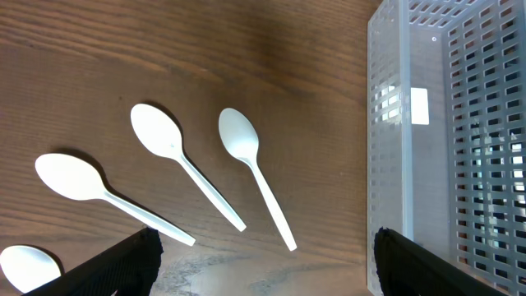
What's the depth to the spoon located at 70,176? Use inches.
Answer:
10.3
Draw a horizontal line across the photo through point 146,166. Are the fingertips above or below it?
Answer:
below
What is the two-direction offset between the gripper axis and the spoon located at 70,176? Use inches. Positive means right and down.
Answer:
[-7.6, 2.7]
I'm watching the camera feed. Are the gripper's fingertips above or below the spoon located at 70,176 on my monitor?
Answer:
below
